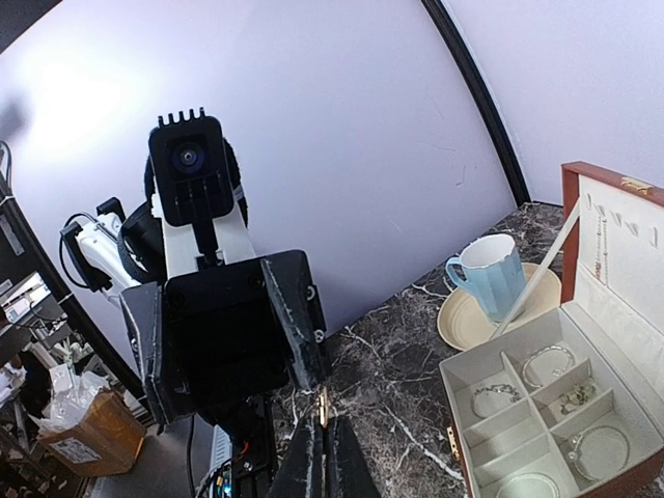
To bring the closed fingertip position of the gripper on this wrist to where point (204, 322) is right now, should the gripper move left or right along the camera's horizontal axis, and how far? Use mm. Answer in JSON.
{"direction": "left", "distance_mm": 57}

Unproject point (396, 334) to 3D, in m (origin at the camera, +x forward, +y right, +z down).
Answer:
(0.597, 0.129, 0.147)

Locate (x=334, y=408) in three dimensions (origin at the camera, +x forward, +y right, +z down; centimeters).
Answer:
(50.9, 1.9, 24.3)

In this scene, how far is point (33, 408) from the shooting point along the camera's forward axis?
2.301 metres

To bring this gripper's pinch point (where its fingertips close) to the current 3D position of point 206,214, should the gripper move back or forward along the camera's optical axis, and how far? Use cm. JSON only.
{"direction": "forward", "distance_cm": 7.1}

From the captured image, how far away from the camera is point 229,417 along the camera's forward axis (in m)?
0.505

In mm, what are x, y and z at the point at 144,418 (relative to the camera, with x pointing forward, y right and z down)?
(707, -421, 400)

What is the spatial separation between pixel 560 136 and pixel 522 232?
0.212m

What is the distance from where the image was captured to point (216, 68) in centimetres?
59.8

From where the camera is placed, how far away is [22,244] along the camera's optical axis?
566 mm

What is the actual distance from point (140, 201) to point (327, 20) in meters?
0.517

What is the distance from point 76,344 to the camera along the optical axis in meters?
0.976

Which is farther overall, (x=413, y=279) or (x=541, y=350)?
(x=413, y=279)

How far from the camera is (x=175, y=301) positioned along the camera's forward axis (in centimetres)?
15.9

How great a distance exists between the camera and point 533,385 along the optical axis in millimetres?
343

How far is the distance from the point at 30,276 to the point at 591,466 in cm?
108.9

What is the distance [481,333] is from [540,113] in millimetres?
457

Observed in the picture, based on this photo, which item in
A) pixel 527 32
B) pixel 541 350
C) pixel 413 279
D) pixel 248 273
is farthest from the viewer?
pixel 413 279

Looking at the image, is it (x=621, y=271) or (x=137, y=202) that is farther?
(x=137, y=202)

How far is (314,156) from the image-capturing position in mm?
675

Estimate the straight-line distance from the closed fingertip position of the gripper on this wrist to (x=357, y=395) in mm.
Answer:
455

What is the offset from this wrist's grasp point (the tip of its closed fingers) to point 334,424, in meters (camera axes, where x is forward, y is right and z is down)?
(-0.006, 0.003, -0.005)

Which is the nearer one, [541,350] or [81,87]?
[541,350]

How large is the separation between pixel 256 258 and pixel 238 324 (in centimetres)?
3.4

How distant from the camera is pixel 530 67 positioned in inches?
21.02

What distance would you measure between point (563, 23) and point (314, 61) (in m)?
0.467

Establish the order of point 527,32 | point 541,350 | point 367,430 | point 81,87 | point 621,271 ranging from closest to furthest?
1. point 621,271
2. point 541,350
3. point 367,430
4. point 527,32
5. point 81,87
